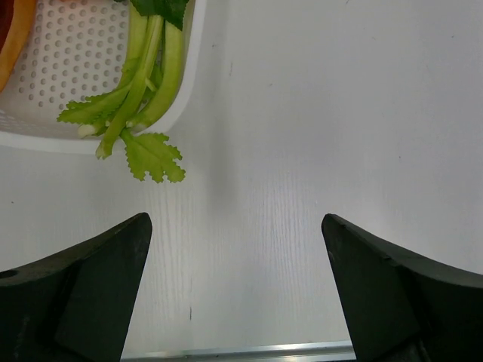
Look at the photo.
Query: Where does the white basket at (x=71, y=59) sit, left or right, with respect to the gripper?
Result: Left
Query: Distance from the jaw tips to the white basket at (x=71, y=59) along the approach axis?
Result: ~21.5 centimetres
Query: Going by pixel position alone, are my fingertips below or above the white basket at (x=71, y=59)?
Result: Below
